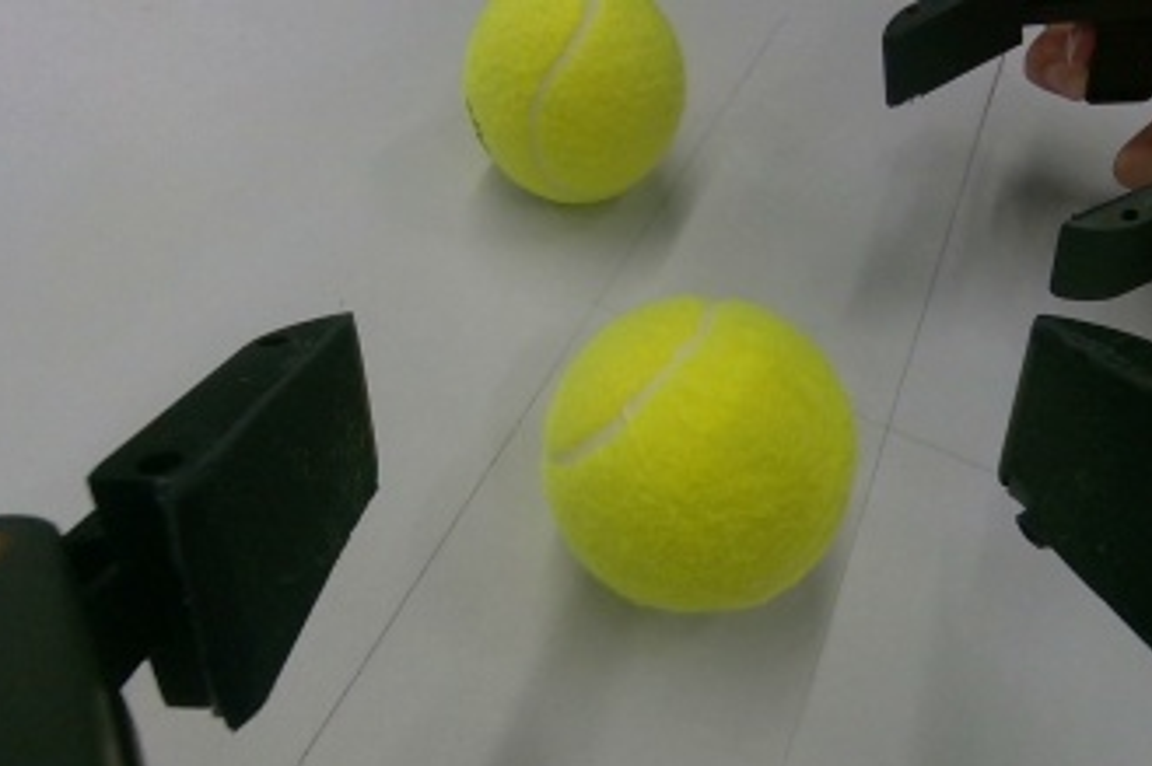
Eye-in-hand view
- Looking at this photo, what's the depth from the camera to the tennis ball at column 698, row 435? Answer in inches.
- 5.3 inches
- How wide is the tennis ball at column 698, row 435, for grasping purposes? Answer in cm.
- 6.1 centimetres
